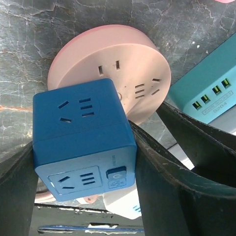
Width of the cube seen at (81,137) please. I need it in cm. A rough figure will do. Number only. 6
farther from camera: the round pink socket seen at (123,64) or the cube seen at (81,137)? round pink socket
